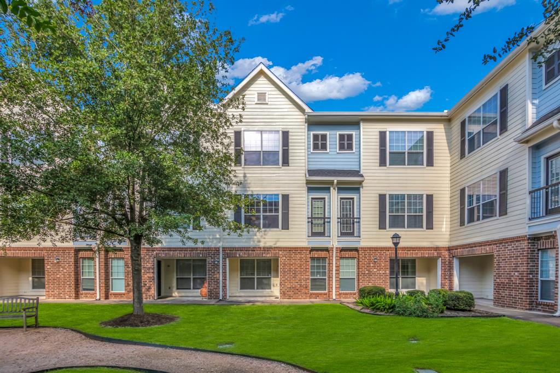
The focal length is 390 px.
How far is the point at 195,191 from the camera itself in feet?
37.5

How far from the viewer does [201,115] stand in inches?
484

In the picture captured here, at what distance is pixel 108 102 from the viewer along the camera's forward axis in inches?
396

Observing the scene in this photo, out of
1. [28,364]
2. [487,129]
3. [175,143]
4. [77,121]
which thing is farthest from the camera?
[487,129]

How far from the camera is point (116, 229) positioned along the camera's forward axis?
12.8m

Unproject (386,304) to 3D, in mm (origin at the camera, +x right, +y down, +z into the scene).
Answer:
(3596, 3964, 13211)

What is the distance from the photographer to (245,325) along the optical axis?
11.6 m

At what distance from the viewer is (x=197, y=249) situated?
18.1 m

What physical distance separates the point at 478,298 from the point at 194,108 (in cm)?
1487

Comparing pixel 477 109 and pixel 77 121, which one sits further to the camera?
pixel 477 109

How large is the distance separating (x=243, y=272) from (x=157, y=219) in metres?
10.2

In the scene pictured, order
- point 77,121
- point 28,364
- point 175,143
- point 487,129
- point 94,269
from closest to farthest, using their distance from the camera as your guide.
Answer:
point 28,364
point 77,121
point 175,143
point 487,129
point 94,269

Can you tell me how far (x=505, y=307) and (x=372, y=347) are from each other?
7.95 meters

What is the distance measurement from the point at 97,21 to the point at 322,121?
10.8 metres

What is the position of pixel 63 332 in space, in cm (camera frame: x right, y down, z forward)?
(-589, 396, 1067)

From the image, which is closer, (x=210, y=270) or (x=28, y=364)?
(x=28, y=364)

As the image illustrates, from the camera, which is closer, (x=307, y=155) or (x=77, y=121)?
(x=77, y=121)

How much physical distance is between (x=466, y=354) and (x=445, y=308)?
556 cm

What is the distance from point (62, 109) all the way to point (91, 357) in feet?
21.1

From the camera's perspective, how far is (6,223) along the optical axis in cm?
995

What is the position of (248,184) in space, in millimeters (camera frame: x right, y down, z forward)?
(-1456, -89, 18188)

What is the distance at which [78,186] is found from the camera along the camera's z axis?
31.4ft

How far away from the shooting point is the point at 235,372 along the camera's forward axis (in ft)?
22.8
